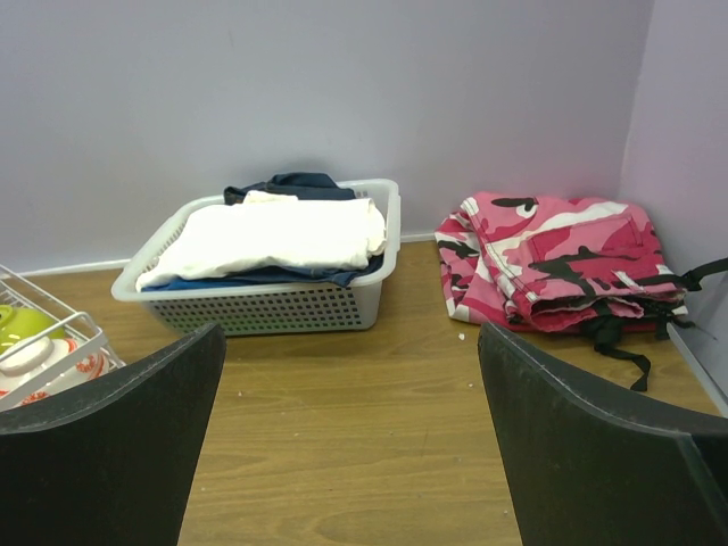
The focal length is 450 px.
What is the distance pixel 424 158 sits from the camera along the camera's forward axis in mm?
676

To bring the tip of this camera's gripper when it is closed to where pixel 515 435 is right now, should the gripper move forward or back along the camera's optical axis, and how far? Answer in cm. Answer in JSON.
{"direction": "back", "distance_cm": 3.7}

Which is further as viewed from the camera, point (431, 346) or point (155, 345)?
point (155, 345)

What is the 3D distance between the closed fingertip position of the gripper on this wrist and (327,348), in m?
0.41

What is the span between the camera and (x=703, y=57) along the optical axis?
0.47m

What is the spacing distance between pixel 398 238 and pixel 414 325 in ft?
0.37

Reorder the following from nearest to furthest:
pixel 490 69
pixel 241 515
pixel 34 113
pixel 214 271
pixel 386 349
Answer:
pixel 241 515 → pixel 214 271 → pixel 386 349 → pixel 490 69 → pixel 34 113

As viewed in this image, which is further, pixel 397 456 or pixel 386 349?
pixel 386 349

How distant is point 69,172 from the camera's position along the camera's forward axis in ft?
2.38

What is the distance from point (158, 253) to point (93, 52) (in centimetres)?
29.3

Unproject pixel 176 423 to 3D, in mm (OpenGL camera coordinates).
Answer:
(-48, -38, -113)

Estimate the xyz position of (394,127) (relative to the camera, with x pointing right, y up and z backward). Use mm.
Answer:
(40, 216, -652)

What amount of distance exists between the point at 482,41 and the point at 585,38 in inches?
5.11

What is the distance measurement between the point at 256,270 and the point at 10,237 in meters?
0.61

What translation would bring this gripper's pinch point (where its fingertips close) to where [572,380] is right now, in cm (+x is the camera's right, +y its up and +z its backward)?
(4.9, -0.2, 5.7)

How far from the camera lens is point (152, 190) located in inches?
28.97

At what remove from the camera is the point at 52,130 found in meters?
0.68

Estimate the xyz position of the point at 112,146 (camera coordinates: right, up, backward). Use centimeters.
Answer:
(-40.0, 20.3, -69.4)

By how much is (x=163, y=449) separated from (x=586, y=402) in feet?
0.31

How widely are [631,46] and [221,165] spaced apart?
600 millimetres

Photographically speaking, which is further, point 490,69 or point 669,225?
point 490,69

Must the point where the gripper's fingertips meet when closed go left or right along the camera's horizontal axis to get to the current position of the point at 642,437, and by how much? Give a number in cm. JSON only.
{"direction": "right", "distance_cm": 4.3}

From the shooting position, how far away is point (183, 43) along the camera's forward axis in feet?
1.97

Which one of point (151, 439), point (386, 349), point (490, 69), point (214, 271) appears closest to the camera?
point (151, 439)

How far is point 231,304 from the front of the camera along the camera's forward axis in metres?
0.52

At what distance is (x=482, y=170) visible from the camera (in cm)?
68.2

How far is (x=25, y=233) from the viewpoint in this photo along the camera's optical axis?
0.80 metres
